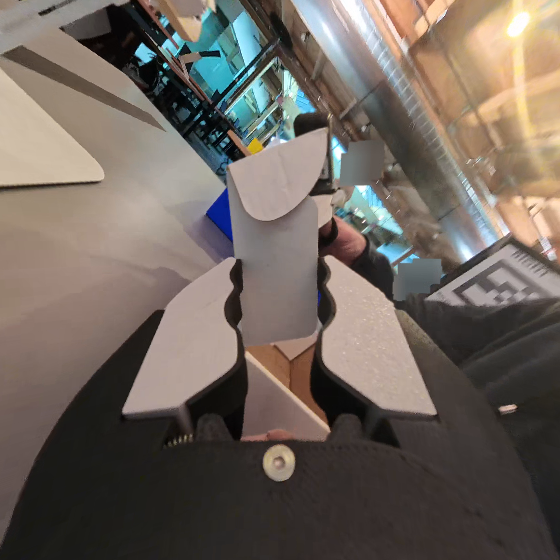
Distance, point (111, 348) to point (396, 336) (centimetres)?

15.8

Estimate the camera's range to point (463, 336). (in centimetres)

41.4

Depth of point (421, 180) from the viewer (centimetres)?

429.6

